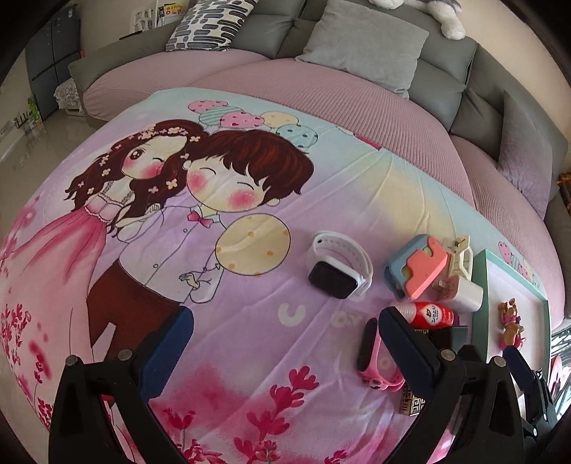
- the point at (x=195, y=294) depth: 16 cm
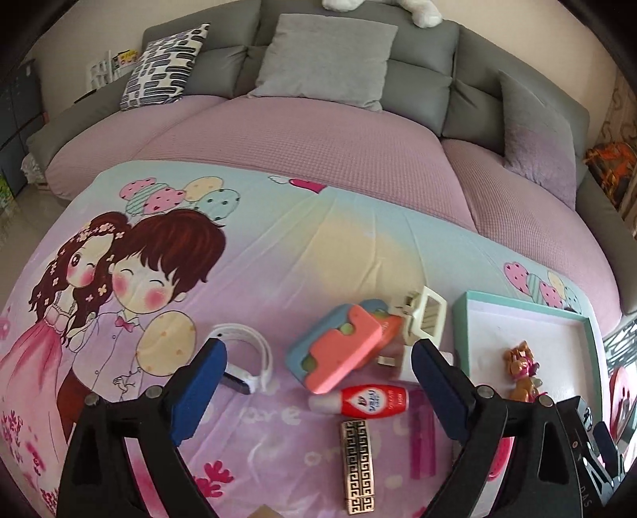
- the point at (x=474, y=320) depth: 22 cm
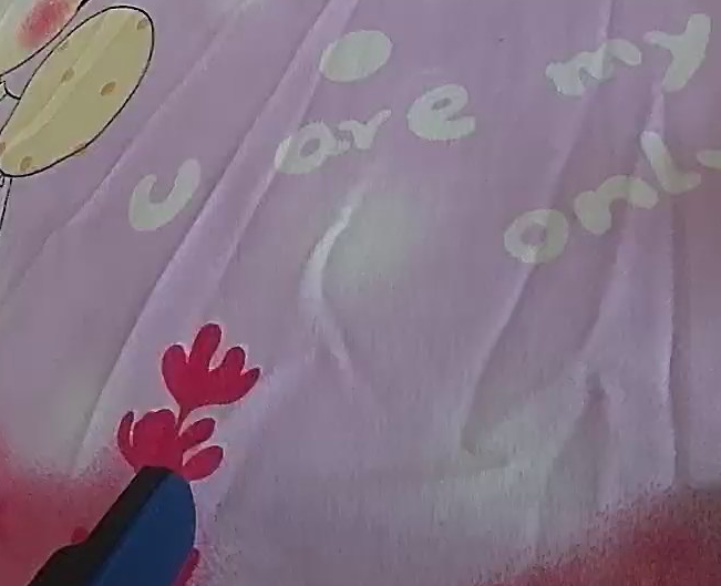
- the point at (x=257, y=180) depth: 16 cm
